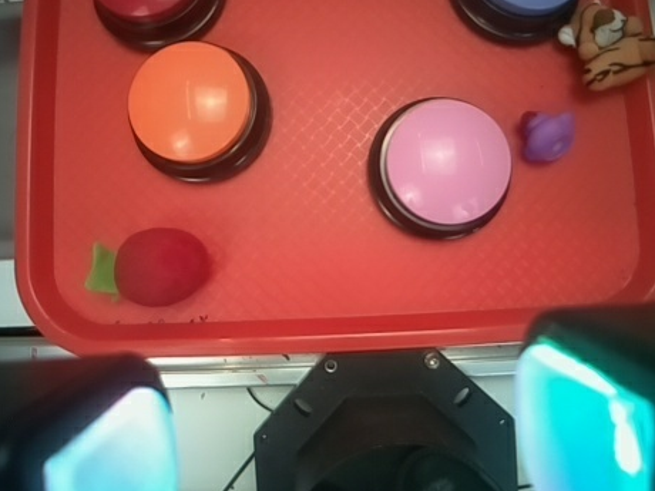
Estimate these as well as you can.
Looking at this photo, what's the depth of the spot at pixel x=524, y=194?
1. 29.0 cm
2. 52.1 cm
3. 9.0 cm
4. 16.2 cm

1. 29.0 cm

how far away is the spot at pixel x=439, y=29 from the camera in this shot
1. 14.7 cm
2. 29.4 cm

2. 29.4 cm

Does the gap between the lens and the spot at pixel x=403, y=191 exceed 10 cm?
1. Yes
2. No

1. Yes

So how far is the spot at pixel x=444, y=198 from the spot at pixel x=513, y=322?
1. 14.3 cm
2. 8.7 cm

2. 8.7 cm

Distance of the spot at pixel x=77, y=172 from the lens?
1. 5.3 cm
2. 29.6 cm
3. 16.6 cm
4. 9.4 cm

2. 29.6 cm

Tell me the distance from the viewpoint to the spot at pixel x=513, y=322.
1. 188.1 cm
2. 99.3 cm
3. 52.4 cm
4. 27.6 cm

4. 27.6 cm

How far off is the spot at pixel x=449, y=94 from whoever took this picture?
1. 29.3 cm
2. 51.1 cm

1. 29.3 cm

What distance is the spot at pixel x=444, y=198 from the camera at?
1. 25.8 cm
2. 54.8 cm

1. 25.8 cm

